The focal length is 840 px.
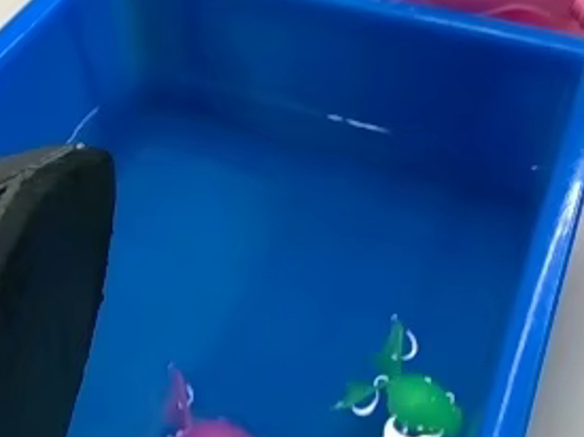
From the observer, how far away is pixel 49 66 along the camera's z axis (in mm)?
303

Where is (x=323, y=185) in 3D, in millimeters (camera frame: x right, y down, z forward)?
(13, -13, 331)

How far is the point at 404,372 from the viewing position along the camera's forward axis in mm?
262

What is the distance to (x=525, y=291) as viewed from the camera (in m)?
0.22

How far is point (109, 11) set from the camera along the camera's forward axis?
0.32m

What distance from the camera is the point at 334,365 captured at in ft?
0.87

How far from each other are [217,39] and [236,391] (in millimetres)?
143

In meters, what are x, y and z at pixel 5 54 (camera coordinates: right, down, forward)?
(-0.096, -0.055, 0.285)

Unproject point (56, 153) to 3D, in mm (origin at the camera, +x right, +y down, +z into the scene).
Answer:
(-23, -6, 85)

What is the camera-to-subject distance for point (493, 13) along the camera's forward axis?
0.30 meters

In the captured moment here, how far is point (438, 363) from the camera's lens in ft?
0.87

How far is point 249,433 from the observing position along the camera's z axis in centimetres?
25.1

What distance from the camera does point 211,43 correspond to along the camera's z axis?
333 mm
